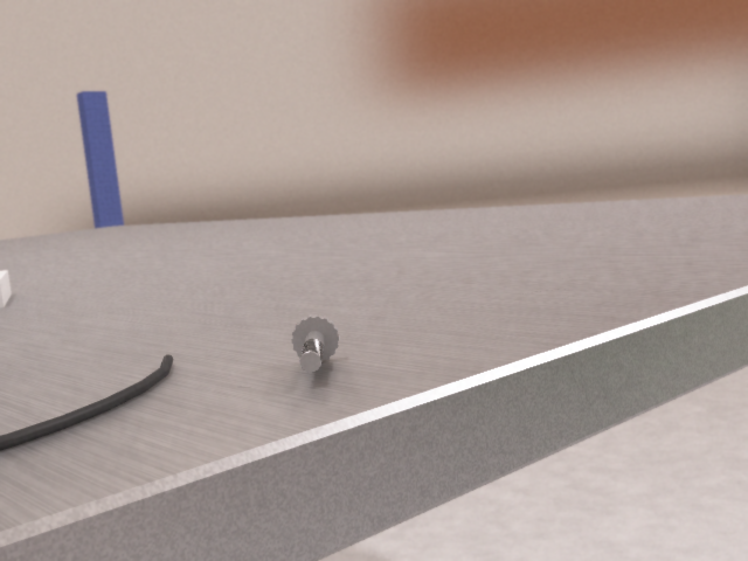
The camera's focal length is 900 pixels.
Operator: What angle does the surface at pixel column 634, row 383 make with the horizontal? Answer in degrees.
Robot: ~90 degrees
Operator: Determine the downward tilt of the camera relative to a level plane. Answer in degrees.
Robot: ~7 degrees
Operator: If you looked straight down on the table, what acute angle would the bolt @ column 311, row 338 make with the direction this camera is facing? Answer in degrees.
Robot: ~1 degree
